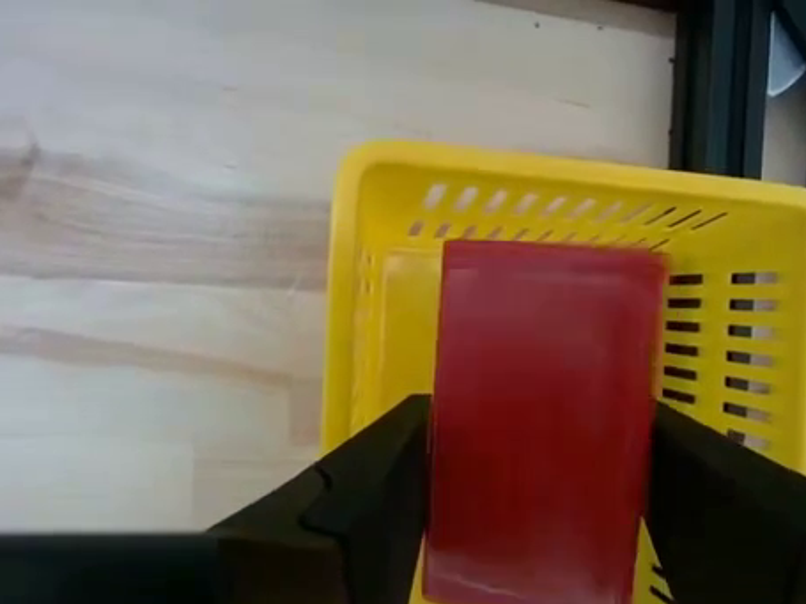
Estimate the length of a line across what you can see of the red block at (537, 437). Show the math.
Actual size ≈ 3.4 cm
Endpoints: (432, 430), (648, 446)
Size in the image = √((648 − 432)² + (446 − 430)²) = 217 px
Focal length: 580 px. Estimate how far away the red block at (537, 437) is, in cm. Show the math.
Depth = focal length × actual size ÷ size in the image = 580 × 3.4 ÷ 217 = 9.1 cm
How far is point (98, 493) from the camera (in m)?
0.153
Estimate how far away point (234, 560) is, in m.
0.038
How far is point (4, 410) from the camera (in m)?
0.146
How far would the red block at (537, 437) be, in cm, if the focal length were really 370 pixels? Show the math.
Depth = focal length × actual size ÷ size in the image = 370 × 3.4 ÷ 217 = 5.8 cm
